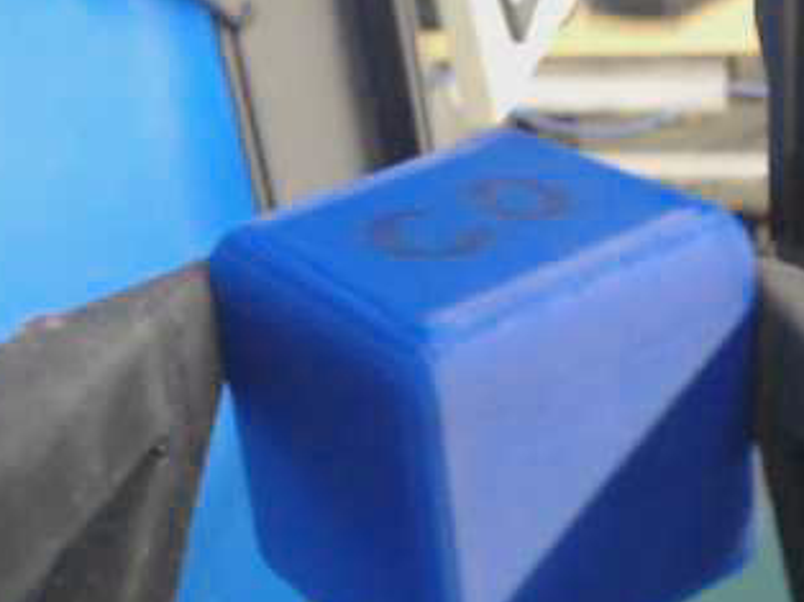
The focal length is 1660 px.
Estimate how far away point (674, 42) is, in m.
2.337
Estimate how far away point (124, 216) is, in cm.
57.5
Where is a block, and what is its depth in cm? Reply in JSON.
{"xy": [485, 426], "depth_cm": 13.0}
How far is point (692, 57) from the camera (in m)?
2.419
